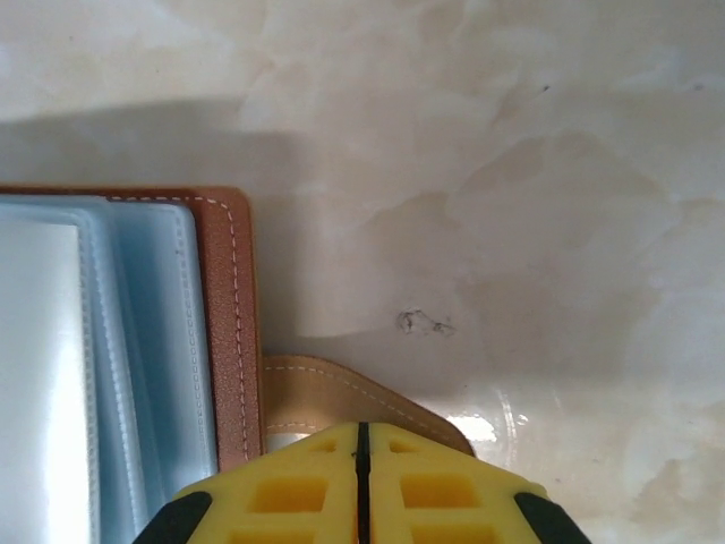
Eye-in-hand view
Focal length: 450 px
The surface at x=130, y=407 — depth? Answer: roughly 88 millimeters
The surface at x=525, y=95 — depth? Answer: roughly 96 millimeters
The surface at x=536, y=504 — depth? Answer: roughly 61 millimeters
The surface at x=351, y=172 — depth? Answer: roughly 103 millimeters
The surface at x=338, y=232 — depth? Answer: roughly 106 millimeters
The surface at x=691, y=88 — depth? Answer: roughly 93 millimeters
